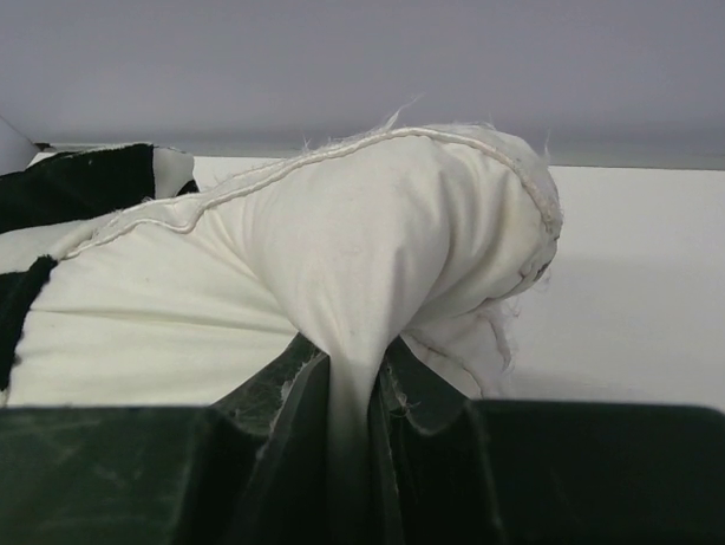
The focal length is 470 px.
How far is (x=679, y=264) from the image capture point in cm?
43.7

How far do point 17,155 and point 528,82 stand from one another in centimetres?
85.8

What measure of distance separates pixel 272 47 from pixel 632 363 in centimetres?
48.9

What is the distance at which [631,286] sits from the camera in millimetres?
435

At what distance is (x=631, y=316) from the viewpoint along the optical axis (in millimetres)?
421

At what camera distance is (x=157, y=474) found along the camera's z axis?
0.031m

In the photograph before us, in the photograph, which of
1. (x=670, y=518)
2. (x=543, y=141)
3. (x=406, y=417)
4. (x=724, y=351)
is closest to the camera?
(x=670, y=518)

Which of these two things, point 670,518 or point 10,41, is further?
point 10,41

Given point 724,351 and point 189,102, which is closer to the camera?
point 724,351

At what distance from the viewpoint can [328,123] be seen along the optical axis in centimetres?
61.1

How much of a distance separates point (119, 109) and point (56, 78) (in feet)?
0.300

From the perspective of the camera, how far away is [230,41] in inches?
20.83

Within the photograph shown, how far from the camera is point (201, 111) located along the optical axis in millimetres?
653

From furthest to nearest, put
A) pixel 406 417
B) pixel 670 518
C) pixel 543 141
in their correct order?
1. pixel 543 141
2. pixel 406 417
3. pixel 670 518

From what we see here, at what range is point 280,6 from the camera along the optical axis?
1.550 ft

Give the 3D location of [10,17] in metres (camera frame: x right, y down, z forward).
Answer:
(-0.450, -0.326, 0.584)

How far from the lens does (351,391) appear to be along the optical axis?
99mm

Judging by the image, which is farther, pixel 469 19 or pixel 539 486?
pixel 469 19

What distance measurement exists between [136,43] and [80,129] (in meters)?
0.281

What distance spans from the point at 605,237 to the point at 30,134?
934 mm

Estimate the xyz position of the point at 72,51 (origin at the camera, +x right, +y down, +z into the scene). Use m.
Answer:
(-0.386, -0.294, 0.609)

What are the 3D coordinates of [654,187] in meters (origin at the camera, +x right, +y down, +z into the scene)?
(0.309, -0.090, 0.487)

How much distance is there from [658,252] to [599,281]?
66 mm
